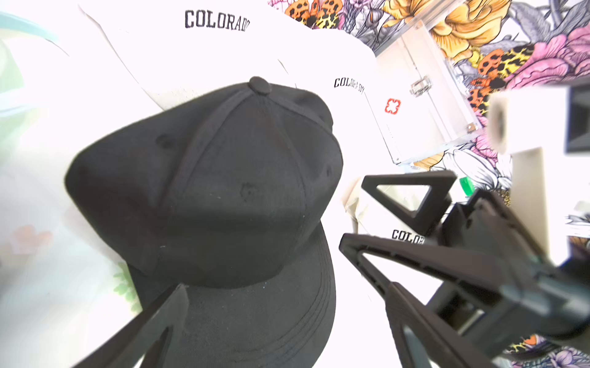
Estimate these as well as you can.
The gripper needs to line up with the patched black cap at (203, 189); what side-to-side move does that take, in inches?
1.7 in left, approximately.
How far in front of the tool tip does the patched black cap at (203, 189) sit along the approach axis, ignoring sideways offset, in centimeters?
Roughly 3.2 cm.
